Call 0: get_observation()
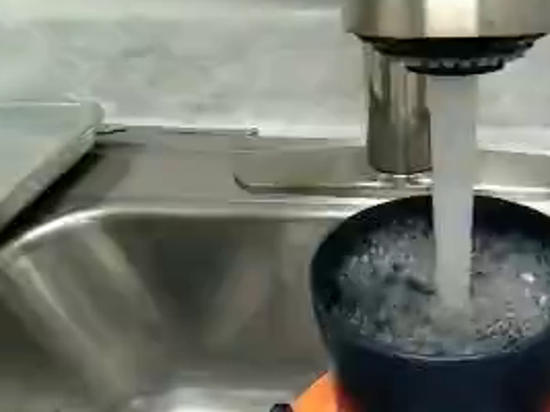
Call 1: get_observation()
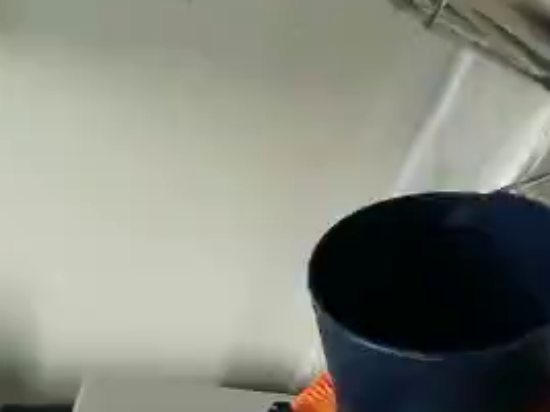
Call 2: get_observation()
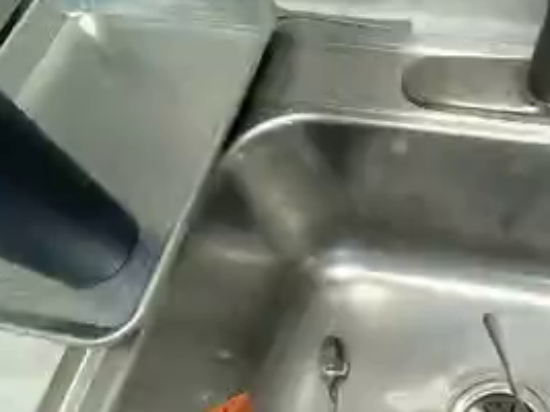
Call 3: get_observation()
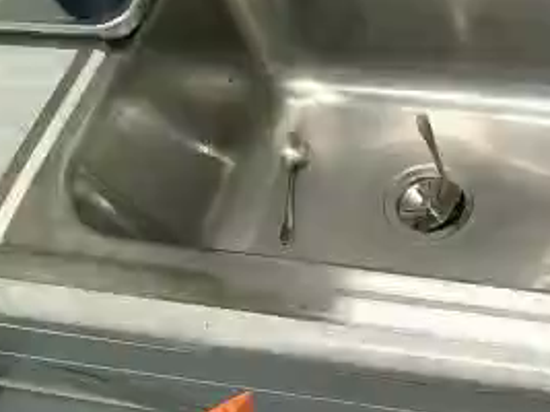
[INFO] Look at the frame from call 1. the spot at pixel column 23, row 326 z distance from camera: 65.1 cm
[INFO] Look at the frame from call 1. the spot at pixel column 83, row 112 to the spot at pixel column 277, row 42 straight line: 17.3 cm
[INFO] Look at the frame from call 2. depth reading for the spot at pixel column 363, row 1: 47.9 cm
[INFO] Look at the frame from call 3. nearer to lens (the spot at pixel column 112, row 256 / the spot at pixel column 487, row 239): the spot at pixel column 112, row 256
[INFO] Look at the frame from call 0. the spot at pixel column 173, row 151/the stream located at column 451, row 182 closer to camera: the stream located at column 451, row 182
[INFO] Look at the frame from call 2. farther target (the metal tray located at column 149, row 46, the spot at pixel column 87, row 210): the metal tray located at column 149, row 46
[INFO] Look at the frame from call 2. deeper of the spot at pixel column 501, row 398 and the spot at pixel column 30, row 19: the spot at pixel column 30, row 19
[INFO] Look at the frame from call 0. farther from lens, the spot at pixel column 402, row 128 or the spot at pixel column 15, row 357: the spot at pixel column 15, row 357
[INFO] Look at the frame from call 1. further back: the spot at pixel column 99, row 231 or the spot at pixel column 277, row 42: the spot at pixel column 99, row 231
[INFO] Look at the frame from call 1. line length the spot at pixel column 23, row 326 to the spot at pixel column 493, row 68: 57.2 cm
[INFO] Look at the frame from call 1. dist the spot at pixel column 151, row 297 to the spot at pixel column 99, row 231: 9.4 cm
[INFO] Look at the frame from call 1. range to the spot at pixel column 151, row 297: 61.9 cm
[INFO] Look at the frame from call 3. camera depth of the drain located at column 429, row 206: 61.6 cm
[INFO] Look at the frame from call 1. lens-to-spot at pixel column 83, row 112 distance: 50.4 cm
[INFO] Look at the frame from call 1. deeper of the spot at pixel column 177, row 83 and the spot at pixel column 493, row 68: the spot at pixel column 177, row 83
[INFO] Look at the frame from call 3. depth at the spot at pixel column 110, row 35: 55.7 cm
